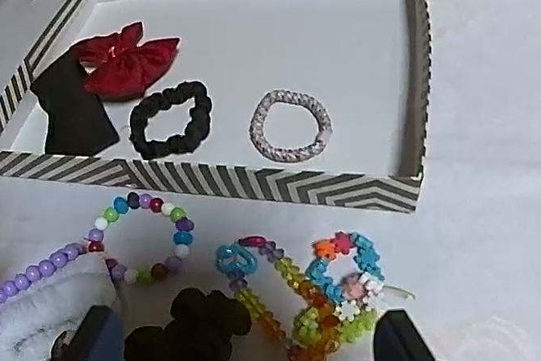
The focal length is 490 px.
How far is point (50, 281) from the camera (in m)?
0.267
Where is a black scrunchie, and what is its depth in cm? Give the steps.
Position in the image: (187, 91)
Endpoints: (130, 126), (210, 113)
Size in pixels = √((210 − 130)² + (126 − 113)²) = 81 px
Real size ≈ 5.8 cm
Distance = focal length × real size ÷ size in pixels = 490 × 5.8 ÷ 81 = 35.1 cm
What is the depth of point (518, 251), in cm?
24.5
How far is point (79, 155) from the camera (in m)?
0.337
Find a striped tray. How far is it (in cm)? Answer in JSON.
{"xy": [396, 193], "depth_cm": 25.9}
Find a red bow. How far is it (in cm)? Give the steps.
Position in the image: (129, 66)
Endpoints: (87, 76), (176, 46)
Size in pixels = √((176 − 87)² + (76 − 46)²) = 94 px
Real size ≈ 7.3 cm
Distance = focal length × real size ÷ size in pixels = 490 × 7.3 ÷ 94 = 38.1 cm
